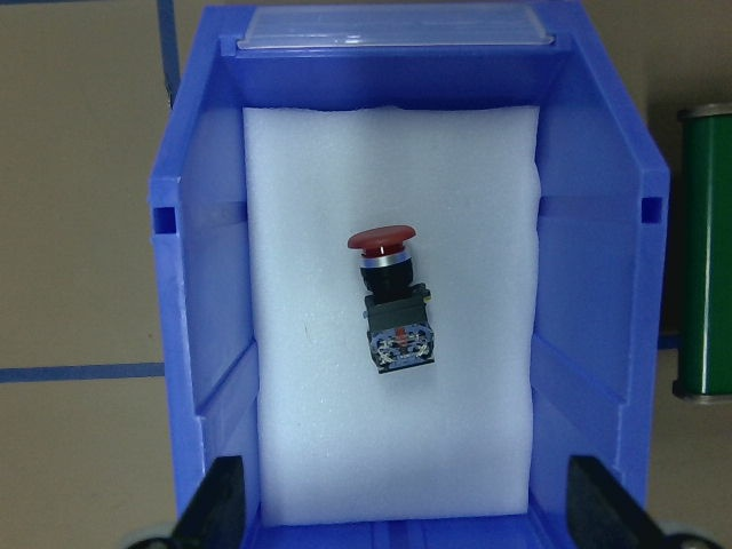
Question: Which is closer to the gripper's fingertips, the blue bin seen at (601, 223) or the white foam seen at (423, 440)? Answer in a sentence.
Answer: The answer is the blue bin.

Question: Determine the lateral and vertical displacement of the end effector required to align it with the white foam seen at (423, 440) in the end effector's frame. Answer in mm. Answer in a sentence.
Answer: It's 21 mm right and 66 mm down.

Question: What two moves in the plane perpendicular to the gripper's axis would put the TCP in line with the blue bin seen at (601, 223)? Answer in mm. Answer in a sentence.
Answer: Go 92 mm right and 72 mm up.

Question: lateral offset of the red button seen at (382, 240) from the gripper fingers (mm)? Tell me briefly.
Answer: Approximately 6 mm left.

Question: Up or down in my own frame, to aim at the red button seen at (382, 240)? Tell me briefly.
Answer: Direction: up.

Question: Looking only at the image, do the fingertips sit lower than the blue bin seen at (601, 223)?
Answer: Yes.

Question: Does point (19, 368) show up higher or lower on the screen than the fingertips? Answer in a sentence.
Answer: In the frame, point (19, 368) appears higher than the fingertips.

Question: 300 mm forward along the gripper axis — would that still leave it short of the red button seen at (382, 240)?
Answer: No

